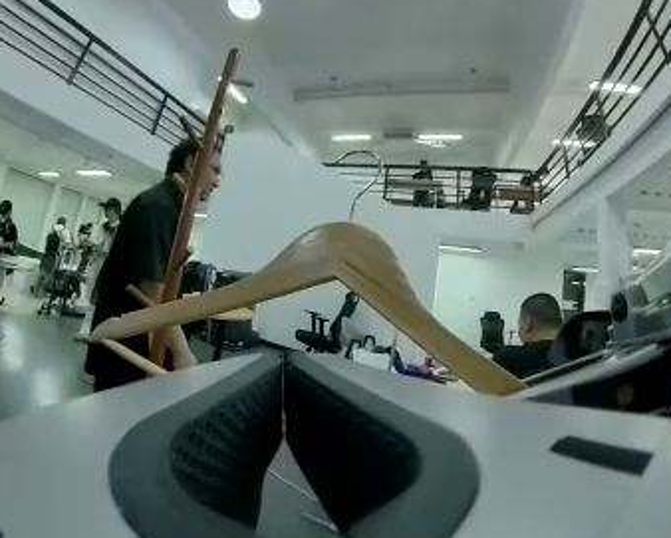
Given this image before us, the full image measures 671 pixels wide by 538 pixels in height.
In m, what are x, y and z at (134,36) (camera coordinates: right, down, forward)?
(-3.215, -3.732, 3.255)

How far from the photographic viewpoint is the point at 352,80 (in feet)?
21.232

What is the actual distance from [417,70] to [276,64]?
334.8 centimetres

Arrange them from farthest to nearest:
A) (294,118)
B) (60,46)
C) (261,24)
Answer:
(294,118) > (261,24) > (60,46)

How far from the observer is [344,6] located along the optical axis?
436.7 centimetres

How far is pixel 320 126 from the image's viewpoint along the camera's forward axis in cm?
849.3

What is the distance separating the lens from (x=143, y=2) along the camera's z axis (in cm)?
316.0

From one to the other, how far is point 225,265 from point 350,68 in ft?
17.343

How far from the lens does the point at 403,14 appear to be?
447.8 centimetres

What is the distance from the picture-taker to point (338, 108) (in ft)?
24.955

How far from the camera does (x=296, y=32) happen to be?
501.1 cm

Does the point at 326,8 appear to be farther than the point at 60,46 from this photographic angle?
Yes

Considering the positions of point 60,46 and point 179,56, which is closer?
point 60,46

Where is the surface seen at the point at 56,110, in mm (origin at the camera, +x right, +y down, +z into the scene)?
(-3465, -1878, 2413)

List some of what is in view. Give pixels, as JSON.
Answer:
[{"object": "hanger", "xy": [344, 257]}]

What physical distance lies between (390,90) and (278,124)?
3.276 metres

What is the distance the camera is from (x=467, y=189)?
6585mm

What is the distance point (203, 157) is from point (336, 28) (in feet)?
20.557
